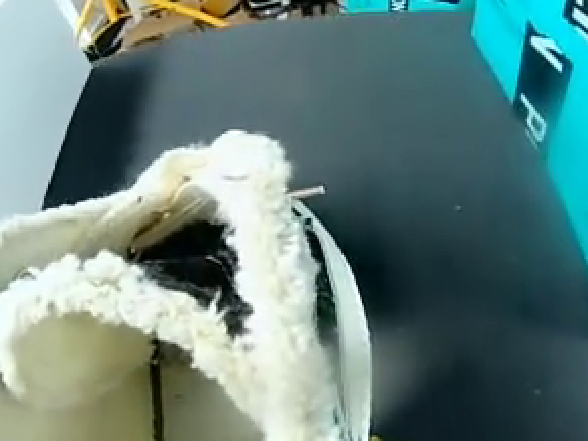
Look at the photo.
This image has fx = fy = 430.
For the spot at 253,17 and the spot at 403,9, whose distance to the camera is larger?
The spot at 253,17 is farther.
I'm trying to figure out if the spot at 310,162 or the spot at 417,259 is closer to the camera. Which?
The spot at 417,259 is nearer.
in the picture how much farther away the spot at 146,65 is than the spot at 459,49
Answer in m.
Close to 0.062 m.
For this image, determine the depth of the spot at 275,57. Answer in m.
Maybe 0.345 m.
